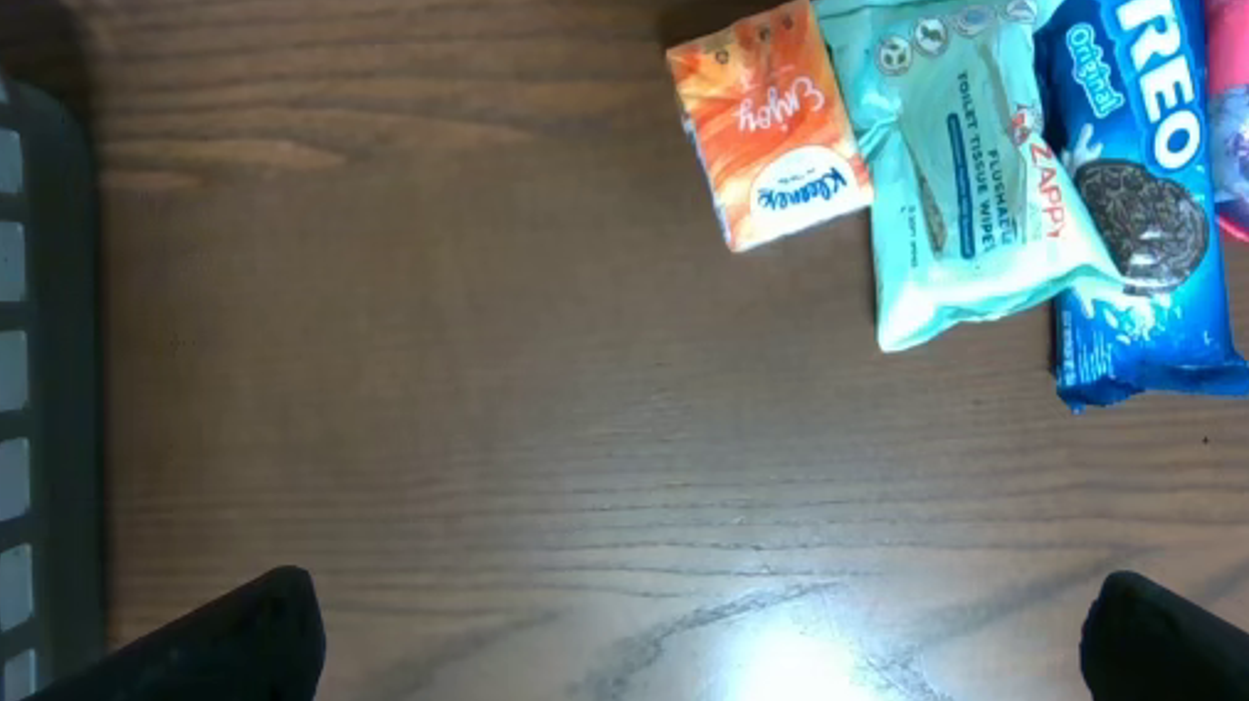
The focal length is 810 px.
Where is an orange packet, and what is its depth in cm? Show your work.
Position in the image: (754, 72)
Endpoints: (733, 24), (806, 226)
Apparent size = sqrt((806 - 733)**2 + (226 - 24)**2) = 215 px
Real size ~ 7.3 cm
Depth = focal length * real size / apparent size = 810 * 7.3 / 215 = 27.5 cm
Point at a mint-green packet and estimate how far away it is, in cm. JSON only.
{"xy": [983, 233], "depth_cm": 25.8}
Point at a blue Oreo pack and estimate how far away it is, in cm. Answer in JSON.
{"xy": [1121, 45], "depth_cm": 25.5}
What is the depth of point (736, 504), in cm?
30.6
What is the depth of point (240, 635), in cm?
8.5
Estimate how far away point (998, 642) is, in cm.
30.1
